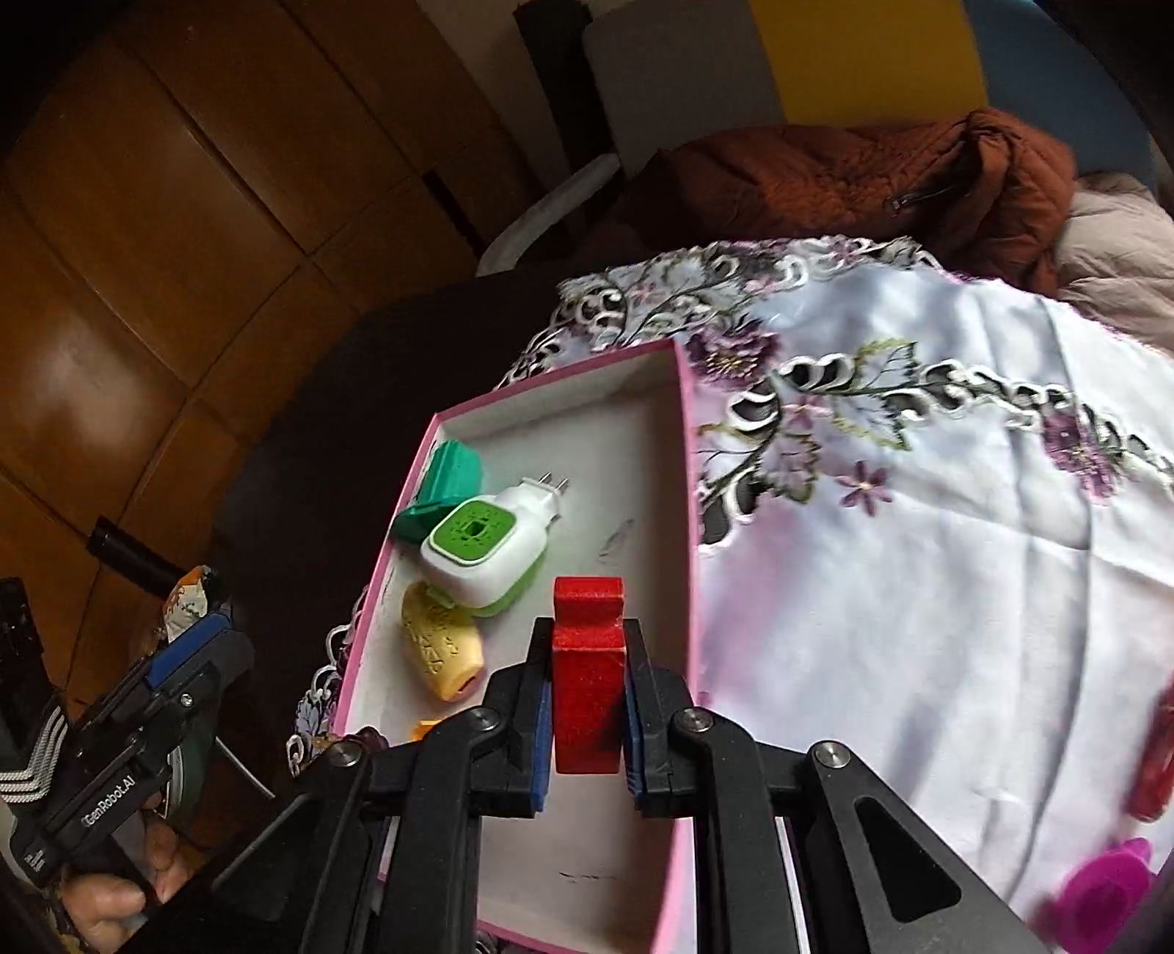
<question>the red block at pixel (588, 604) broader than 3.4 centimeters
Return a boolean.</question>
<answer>False</answer>
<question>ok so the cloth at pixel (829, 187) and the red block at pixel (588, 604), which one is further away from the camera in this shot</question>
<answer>The cloth</answer>
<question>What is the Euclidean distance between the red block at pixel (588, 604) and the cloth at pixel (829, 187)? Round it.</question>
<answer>59 centimeters</answer>
